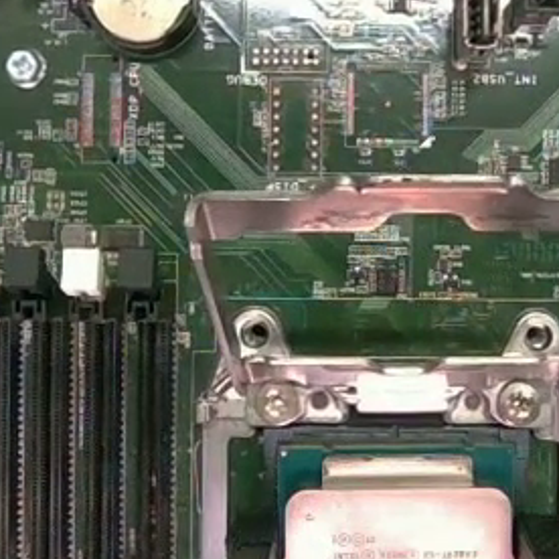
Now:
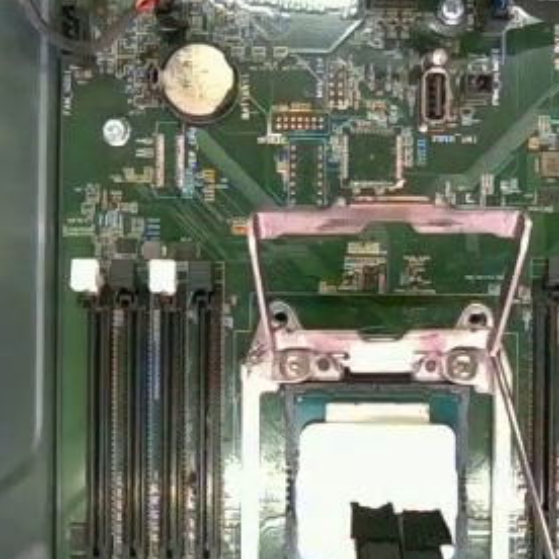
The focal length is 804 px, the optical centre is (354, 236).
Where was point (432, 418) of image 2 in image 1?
[476, 476]
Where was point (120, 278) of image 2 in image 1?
[19, 275]
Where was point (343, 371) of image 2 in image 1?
[347, 410]
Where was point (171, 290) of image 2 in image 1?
[93, 292]
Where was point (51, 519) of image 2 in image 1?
out of view
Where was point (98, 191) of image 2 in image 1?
[0, 153]
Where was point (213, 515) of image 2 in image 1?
out of view
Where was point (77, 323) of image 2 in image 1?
out of view
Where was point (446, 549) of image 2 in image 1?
out of view
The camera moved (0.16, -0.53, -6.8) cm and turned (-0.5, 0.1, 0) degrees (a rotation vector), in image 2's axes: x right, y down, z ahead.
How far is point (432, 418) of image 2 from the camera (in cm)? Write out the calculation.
Same point in image 1: (476, 476)
Lens distortion: small
Without the rotation = (476, 476) rotated by (0.5, -0.1, 0) degrees = (474, 468)
Parallax in y = 468 − 418 = 50 px
Pixels from centre = 468 − 236 = 232 px
Depth = (focal length × move down − pixels from centre × move ahead) ÷ parallax = (804 × (-0.53) − 232 × (-6.8)) ÷ 50 = (-426.12 − (-1577.6)) ÷ 50 = 1151.48 ÷ 50 = 23.0 cm
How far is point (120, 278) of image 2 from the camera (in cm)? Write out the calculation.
Same point in image 1: (19, 275)
Lens distortion: small
Without the rotation = (19, 275) rotated by (0.5, -0.1, 0) degrees = (17, 268)
Parallax in x = 17 − 120 = -103 px
Pixels from centre = 17 − 354 = -337 px
Depth = (focal length × move right − pixels from centre × move ahead) ÷ parallax = (804 × 0.16 − (-337) × (-6.8)) ÷ (-103) = (128.64 − 2291.6) ÷ (-103) = -2162.96 ÷ (-103) = 21.0 cm
